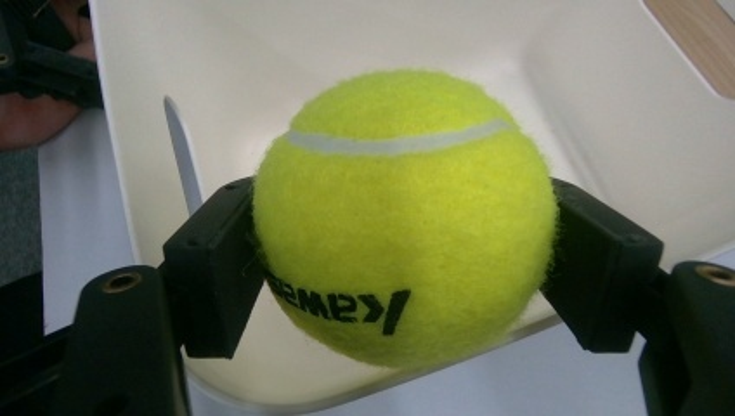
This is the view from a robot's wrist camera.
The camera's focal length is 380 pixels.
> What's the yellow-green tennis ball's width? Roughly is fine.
60 millimetres
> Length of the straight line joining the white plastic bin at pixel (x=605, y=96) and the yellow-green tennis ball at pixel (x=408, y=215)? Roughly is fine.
237 millimetres
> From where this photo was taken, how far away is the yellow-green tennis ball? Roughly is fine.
65 millimetres
